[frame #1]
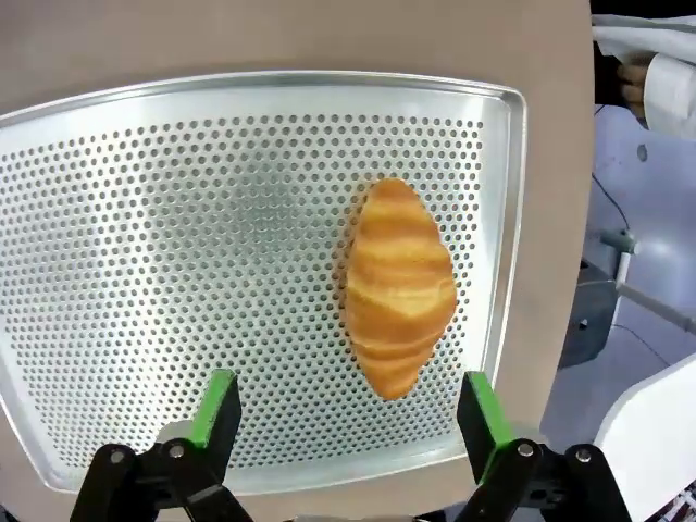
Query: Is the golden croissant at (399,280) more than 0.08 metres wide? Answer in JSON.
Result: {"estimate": false}
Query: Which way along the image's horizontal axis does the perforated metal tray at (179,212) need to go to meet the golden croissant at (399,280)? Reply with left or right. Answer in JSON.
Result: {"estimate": "right"}
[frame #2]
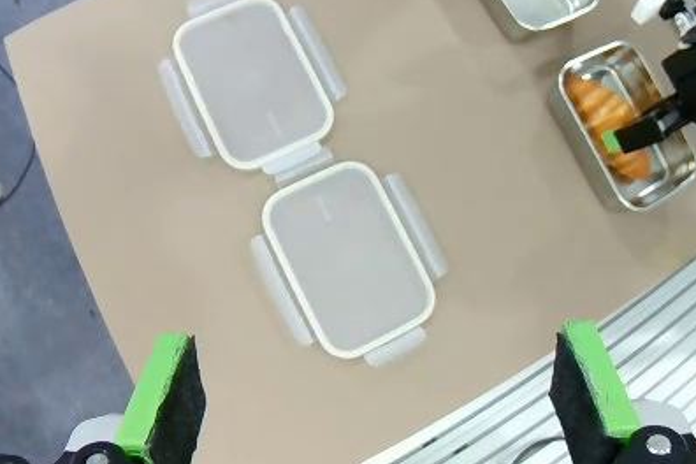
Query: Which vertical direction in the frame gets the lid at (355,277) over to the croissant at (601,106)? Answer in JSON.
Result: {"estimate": "up"}
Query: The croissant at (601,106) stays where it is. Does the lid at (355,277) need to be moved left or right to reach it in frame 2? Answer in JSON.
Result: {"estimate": "right"}
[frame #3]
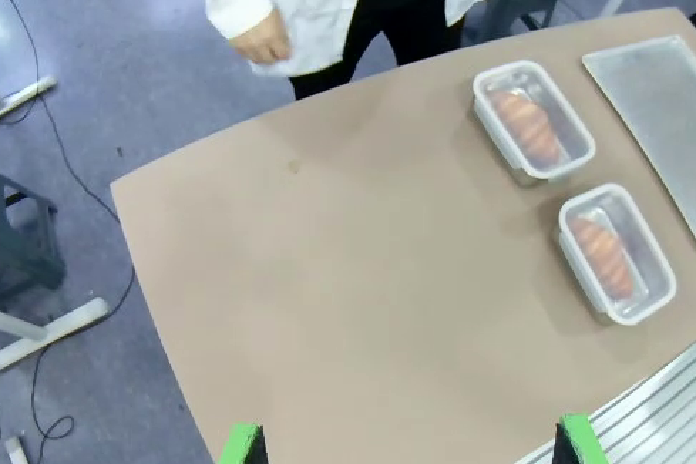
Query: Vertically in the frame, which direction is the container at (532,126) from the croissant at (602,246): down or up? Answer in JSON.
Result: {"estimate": "up"}
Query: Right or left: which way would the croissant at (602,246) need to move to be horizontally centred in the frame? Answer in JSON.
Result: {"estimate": "left"}
